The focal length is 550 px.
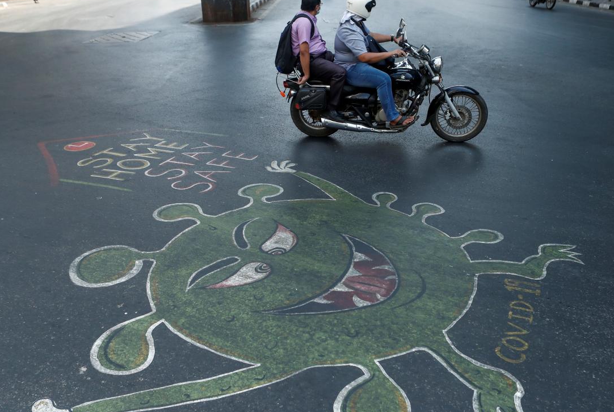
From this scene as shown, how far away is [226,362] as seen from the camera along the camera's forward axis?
9.54 ft

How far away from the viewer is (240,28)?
15818 mm

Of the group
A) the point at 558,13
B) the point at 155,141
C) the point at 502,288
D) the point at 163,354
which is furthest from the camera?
the point at 558,13

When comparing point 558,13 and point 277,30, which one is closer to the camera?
point 277,30

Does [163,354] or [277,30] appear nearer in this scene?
[163,354]

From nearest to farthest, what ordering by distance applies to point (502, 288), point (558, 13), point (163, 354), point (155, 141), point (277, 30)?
1. point (163, 354)
2. point (502, 288)
3. point (155, 141)
4. point (277, 30)
5. point (558, 13)

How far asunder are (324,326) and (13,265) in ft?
7.53

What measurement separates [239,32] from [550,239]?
1250 cm

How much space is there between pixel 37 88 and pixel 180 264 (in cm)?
691

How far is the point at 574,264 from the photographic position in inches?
150

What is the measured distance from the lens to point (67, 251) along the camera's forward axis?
4050 millimetres

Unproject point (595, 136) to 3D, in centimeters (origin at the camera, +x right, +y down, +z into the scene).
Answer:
(339, -82, 646)

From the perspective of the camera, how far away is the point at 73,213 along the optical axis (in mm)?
4674

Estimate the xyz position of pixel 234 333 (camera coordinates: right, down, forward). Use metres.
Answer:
(-0.41, 0.73, 3.12)

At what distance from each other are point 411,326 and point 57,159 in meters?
4.49

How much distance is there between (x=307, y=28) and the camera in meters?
6.03

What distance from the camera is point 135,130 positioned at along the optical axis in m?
6.95

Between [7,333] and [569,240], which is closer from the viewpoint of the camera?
[7,333]

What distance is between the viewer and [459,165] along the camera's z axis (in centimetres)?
568

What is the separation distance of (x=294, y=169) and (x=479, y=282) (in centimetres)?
258

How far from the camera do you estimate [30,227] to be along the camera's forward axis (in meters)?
4.42

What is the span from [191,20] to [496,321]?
1653 centimetres

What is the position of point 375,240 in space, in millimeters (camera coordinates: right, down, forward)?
(518, 264, 4158)
